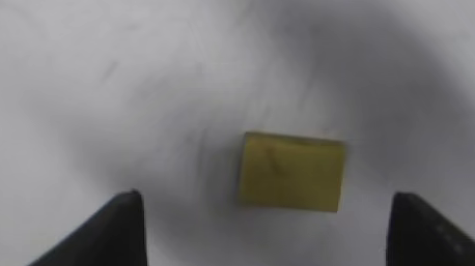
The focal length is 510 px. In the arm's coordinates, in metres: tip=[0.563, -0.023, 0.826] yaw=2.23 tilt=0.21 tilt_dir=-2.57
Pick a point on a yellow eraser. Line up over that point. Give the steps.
Yellow eraser: at (287, 171)
Where the gripper would land: (261, 181)
Error right in the picture ~ 0.008 m
Error up in the picture ~ 0.004 m
Picture right, in the arm's axes = (cos(yaw), sin(yaw)) = (cos(2.23), sin(2.23)) = (-0.612, 0.790)
Picture up, in the arm's axes = (-sin(yaw), cos(yaw)) = (-0.790, -0.612)
Move = error right * picture right + error up * picture up = 0.008 * (-0.612, 0.790) + 0.004 * (-0.790, -0.612) = (-0.008, 0.004) m
Target = tip + move = (0.563, -0.023) + (-0.008, 0.004) = (0.555, -0.019) m
Distance to move = sqrt((-0.008)**2 + 0.004**2) = 0.009 m
Lined up to begin with (within 0.02 m)? 0.009 < 0.02, so yes
